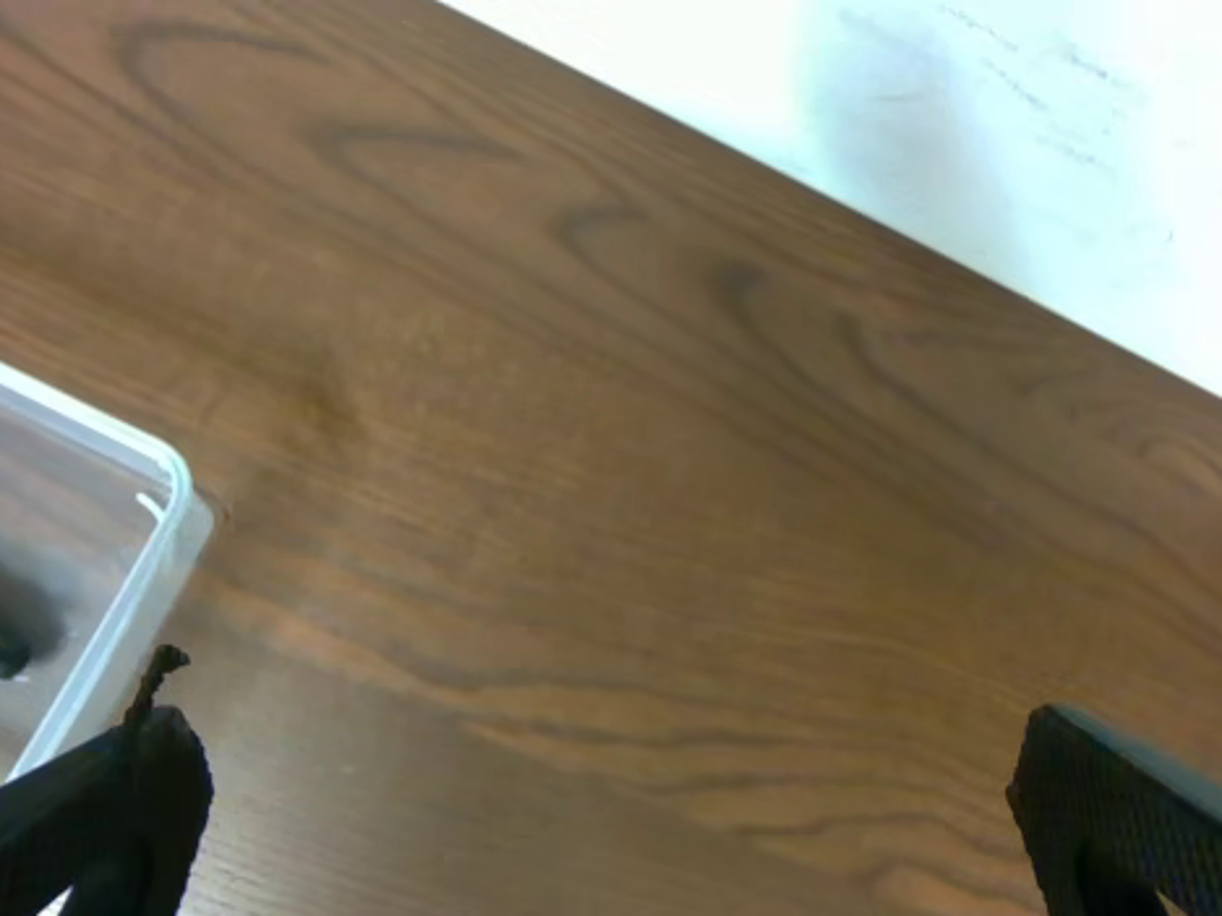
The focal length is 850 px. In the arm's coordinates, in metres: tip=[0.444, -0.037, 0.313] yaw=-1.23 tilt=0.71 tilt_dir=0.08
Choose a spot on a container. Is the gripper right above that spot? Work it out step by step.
Container: at (56, 499)
Going straight down, the gripper lands at: (457, 702)
Gap right in the image ≈ -0.186 m
Gap up in the image ≈ 0.088 m
Image right, in the arm's axes = (cos(yaw), sin(yaw)) = (cos(-1.23), sin(-1.23)) = (0.334, -0.942)
Image up, in the arm's axes = (-sin(yaw), cos(yaw)) = (0.942, 0.334)
Move = gap right × image right + gap up × image up = -0.186 × (0.334, -0.942) + 0.088 × (0.942, 0.334) = (0.021, 0.205) m
Goal = tip + move = (0.444, -0.037) + (0.021, 0.205) = (0.465, 0.168) m
Length of the move = √(0.021² + 0.205²) = 0.206 m
Lined up (within 0.02 m)? 0.206 ≥ 0.02, so no
